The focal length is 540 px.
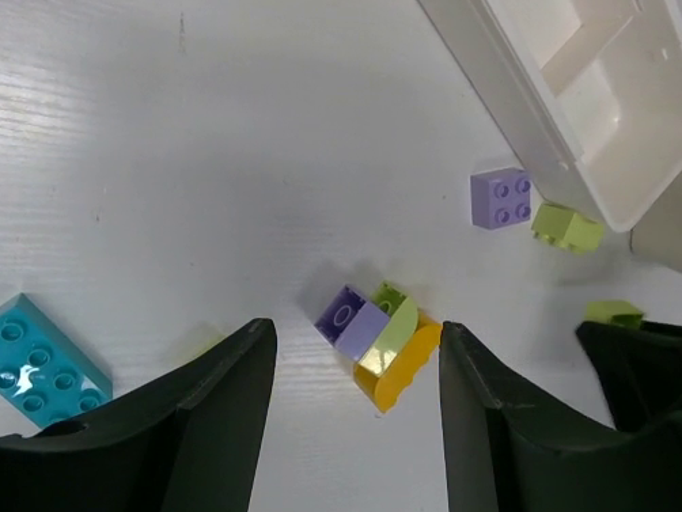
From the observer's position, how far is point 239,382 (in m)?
0.11

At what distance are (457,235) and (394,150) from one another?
0.234ft

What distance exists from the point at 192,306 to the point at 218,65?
0.395ft

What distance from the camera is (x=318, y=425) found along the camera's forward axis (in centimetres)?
33.2

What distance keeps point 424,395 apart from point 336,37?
0.757ft

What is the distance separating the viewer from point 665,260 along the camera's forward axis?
371mm

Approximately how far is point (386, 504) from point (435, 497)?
0.04 metres

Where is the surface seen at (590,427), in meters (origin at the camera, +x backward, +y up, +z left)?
(-0.072, -0.024, -0.035)

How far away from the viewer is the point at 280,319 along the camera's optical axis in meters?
0.30

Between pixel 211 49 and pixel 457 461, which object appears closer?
pixel 457 461

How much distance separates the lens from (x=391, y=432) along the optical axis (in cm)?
35.6

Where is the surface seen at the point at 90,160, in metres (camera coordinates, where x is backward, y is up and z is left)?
(-0.248, 0.043, 0.113)

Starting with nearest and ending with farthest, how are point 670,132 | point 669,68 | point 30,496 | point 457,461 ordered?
point 30,496, point 457,461, point 669,68, point 670,132

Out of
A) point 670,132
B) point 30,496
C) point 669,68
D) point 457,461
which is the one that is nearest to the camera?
point 30,496

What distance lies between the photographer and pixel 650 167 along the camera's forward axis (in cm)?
32.8

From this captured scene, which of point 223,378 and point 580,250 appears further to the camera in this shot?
point 580,250

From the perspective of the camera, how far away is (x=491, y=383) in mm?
93

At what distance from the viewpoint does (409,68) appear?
0.970 ft

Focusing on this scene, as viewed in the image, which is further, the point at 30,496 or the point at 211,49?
the point at 211,49

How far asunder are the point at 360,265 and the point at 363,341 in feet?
0.15

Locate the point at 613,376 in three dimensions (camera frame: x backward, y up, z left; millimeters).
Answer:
(-299, -70, -158)

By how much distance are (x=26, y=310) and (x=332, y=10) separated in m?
0.20

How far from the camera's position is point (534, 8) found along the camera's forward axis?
0.31 meters
